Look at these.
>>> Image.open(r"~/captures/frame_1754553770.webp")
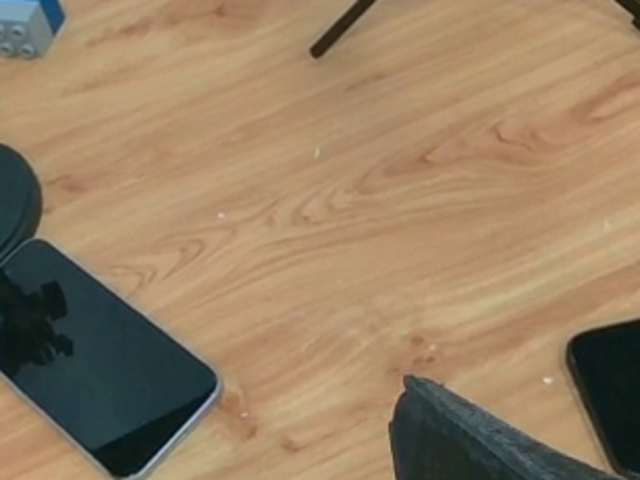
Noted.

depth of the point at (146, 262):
476 mm
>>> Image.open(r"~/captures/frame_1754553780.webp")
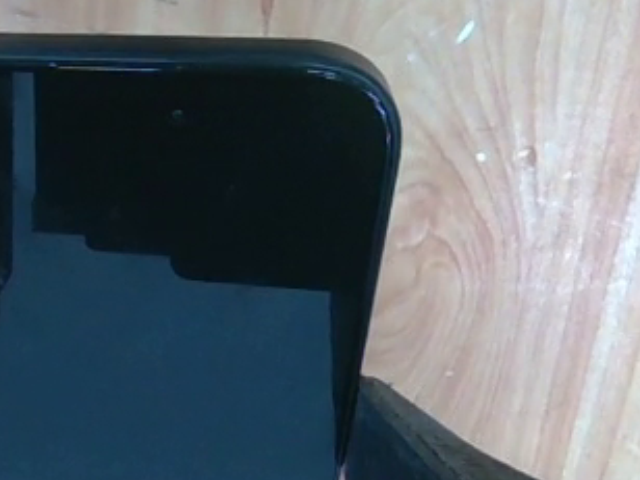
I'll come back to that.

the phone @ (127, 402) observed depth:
132 mm
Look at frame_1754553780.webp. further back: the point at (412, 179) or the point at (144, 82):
the point at (412, 179)
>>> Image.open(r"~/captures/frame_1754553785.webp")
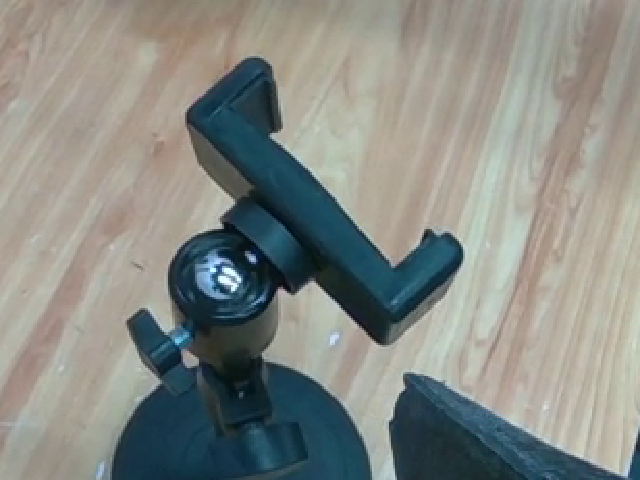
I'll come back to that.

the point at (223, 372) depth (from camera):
251 mm
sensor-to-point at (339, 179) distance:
477 mm
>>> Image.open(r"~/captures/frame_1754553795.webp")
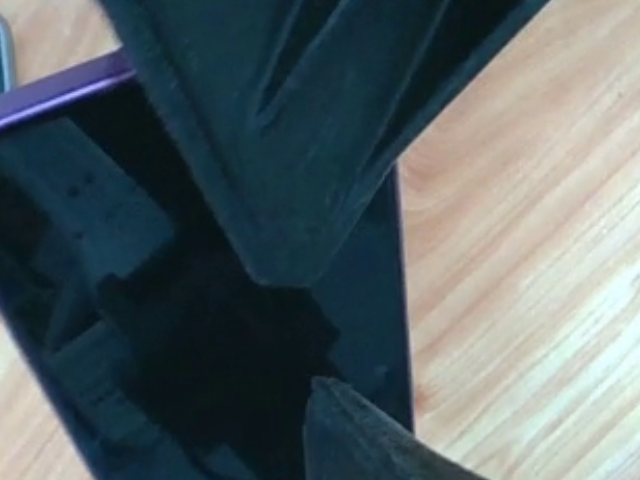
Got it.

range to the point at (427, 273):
315 mm
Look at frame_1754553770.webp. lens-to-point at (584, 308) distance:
439 mm
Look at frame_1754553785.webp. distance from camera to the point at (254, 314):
216 mm
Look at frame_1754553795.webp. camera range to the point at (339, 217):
139 mm
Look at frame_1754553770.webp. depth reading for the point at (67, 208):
504 mm
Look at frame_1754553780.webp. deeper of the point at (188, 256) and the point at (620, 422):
the point at (620, 422)
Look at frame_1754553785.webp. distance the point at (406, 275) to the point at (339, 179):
273 mm
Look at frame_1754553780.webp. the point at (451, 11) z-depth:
185 mm
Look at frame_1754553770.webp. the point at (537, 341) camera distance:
431 mm
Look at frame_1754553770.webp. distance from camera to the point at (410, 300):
449 mm
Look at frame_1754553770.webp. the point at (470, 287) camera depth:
451 mm
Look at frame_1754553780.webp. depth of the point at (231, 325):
127 mm
